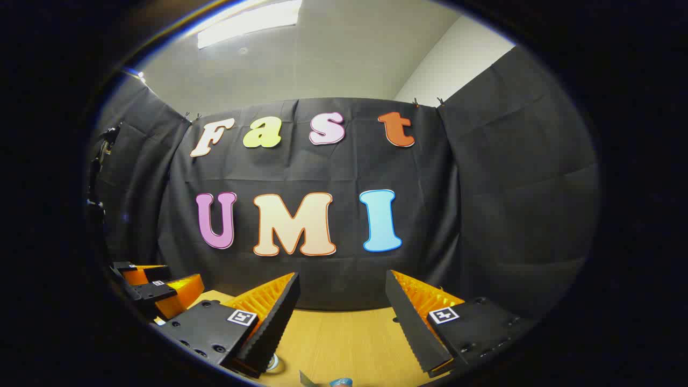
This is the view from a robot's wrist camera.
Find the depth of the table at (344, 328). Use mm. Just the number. 520
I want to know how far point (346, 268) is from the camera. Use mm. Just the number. 691
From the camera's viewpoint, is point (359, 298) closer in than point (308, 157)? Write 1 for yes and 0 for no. 1
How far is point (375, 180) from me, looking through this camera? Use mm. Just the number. 822
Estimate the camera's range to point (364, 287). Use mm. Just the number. 673
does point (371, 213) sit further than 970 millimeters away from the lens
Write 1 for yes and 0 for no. 0
